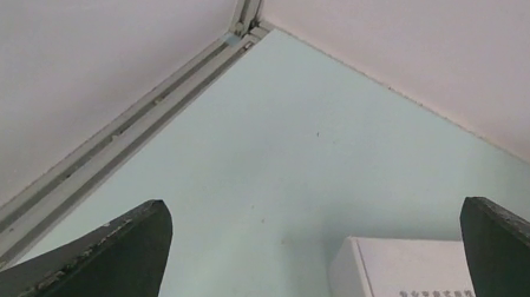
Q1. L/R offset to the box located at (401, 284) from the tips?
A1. 0.071 meters to the right

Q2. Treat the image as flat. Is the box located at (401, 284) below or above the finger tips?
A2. below

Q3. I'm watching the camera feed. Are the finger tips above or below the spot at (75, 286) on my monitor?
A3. above

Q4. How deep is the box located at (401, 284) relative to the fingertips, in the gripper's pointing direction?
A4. about 0.107 meters

